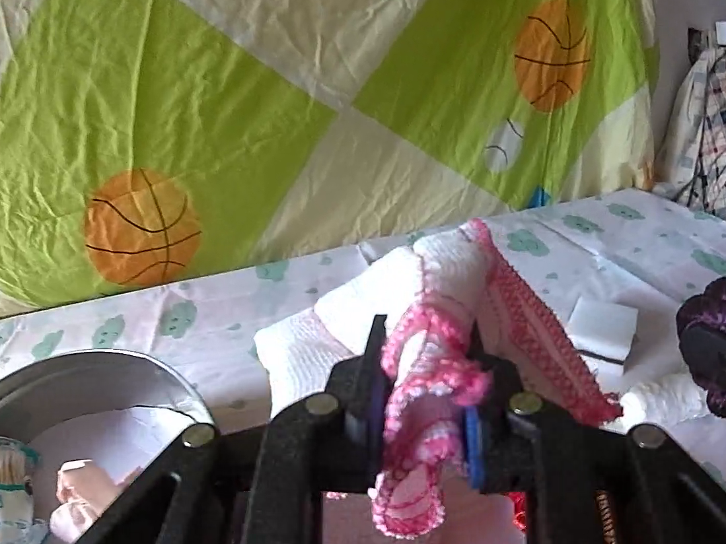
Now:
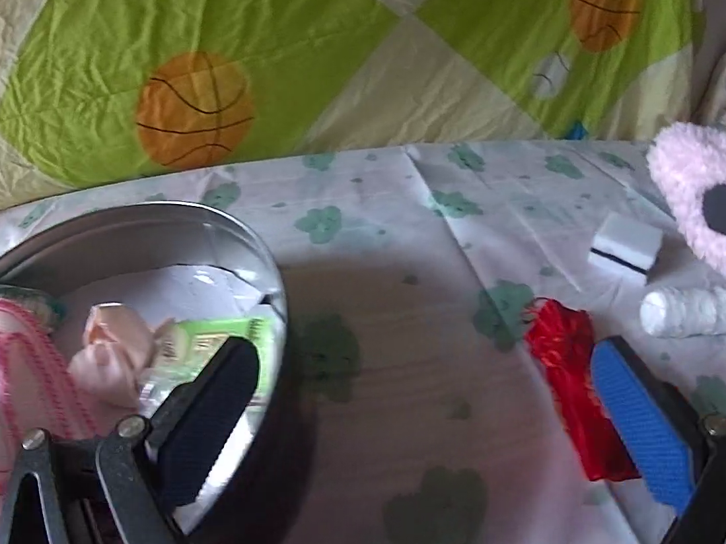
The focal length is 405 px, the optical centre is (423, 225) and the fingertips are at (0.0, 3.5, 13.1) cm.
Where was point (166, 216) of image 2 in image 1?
[114, 363]
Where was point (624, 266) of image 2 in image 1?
[599, 359]
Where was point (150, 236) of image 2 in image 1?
[106, 379]
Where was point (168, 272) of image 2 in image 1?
[130, 414]
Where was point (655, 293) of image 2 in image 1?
[633, 393]
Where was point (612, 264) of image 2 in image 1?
[585, 358]
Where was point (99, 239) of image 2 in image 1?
[58, 382]
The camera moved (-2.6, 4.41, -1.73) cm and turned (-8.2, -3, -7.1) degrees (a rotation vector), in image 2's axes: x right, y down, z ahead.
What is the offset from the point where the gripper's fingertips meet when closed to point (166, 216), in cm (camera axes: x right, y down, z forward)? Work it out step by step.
Match in image 1: (114, 363)
Lens distortion: too large to triangulate
Depth by eye ≈ 24.4 cm
Right of the camera ≈ -18.1 cm
Down from the camera ≈ -0.6 cm
Offset = (right, down, depth) − fingertips = (-18.1, -0.6, 24.4) − (0.0, 3.5, 13.1) = (-18.1, -4.1, 11.3) cm
Between the fingers? no
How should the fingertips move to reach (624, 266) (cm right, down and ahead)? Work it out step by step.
Match in image 1: (599, 359)
Lens distortion: too large to triangulate
Depth by eye ≈ 28.7 cm
Right of the camera ≈ 15.7 cm
Down from the camera ≈ 3.2 cm
Offset = (right, down, depth) − fingertips = (15.7, 3.2, 28.7) − (0.0, 3.5, 13.1) = (15.7, -0.3, 15.6) cm
Between the fingers? no
